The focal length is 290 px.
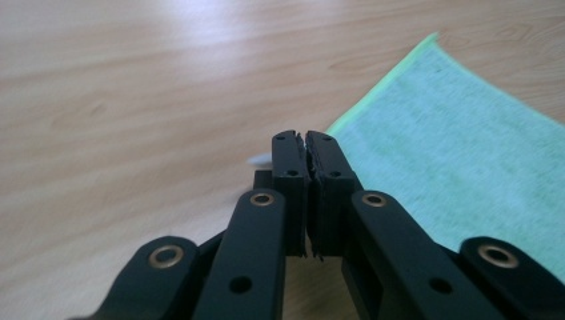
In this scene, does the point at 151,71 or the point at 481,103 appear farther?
the point at 481,103

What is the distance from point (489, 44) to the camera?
0.27 meters

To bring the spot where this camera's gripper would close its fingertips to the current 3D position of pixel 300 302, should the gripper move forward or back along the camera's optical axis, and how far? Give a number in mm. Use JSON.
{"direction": "forward", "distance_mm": 20}

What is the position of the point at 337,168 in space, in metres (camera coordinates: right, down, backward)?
(0.018, 0.003, -0.092)

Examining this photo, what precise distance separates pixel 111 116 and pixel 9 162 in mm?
51

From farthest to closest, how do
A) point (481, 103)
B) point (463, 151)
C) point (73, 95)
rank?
point (481, 103) → point (463, 151) → point (73, 95)

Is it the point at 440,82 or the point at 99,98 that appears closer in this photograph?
the point at 99,98

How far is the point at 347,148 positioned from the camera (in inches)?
7.11

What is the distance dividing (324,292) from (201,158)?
0.09 metres

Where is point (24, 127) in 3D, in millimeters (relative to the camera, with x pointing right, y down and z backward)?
(-138, -18, -153)

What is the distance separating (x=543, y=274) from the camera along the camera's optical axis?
0.186 feet

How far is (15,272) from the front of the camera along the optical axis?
0.392 ft

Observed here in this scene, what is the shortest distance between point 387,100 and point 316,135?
4.07 inches

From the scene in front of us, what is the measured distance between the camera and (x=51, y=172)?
0.14 metres

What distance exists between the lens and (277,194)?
0.08m

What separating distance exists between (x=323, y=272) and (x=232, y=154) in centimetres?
8.0

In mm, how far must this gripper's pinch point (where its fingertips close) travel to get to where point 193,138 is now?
84

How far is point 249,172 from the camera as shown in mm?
161

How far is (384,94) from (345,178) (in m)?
0.15

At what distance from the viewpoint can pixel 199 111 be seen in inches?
6.98

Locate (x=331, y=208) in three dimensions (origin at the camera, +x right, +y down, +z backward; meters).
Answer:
(0.015, 0.015, -0.088)

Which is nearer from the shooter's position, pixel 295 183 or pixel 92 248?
pixel 295 183

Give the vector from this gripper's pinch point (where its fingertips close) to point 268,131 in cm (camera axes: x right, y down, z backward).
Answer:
(-1.9, -2.0, -6.6)

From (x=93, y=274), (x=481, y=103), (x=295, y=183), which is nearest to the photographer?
(x=295, y=183)

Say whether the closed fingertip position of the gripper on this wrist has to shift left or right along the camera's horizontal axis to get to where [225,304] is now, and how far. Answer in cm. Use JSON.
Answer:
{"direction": "left", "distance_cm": 1.9}

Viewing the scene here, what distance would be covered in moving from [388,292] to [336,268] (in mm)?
87

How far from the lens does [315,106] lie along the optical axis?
0.640ft
